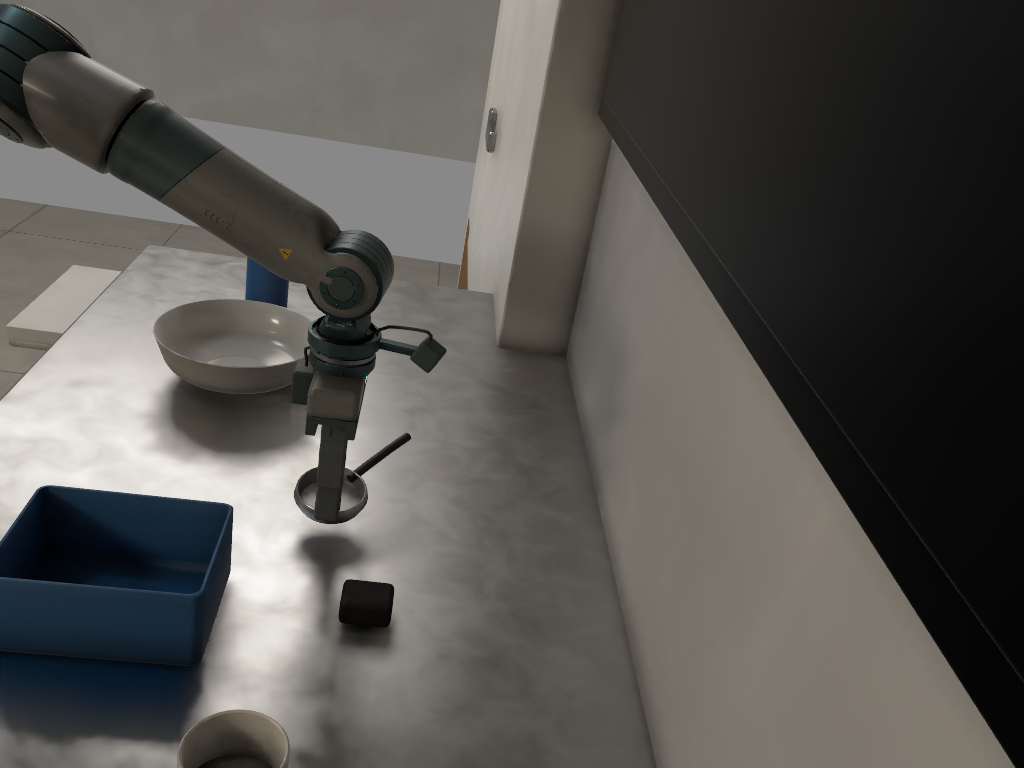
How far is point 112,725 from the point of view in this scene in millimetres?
759

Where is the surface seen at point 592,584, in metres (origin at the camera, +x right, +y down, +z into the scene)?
(0.087, 0.218, 1.029)

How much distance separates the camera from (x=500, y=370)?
4.841 ft

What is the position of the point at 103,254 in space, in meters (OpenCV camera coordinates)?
(-1.683, -0.533, 3.906)

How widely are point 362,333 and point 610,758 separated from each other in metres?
0.439

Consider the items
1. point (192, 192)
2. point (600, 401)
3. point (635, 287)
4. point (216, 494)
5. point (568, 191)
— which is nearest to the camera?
point (192, 192)

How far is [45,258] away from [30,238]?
23.5 cm

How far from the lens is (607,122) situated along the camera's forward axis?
1296 mm

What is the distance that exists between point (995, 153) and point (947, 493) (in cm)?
13.8

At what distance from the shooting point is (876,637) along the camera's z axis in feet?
1.605

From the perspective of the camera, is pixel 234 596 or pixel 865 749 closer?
pixel 865 749

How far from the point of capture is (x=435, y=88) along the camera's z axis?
6.188 metres

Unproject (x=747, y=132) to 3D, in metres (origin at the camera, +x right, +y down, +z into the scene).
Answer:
(0.171, -0.183, 0.690)

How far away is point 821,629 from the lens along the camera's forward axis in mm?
550

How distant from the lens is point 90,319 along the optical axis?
4.575 ft

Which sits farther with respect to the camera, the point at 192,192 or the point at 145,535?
the point at 145,535

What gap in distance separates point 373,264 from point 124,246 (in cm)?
355.0

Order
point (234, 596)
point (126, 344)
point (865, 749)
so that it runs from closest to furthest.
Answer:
point (865, 749), point (234, 596), point (126, 344)

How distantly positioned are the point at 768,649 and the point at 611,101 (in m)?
0.843

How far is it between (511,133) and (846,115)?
54.10 inches

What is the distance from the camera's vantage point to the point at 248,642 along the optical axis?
2.841 ft

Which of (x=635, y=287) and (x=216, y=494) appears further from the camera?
(x=635, y=287)

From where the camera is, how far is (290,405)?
126.7 cm
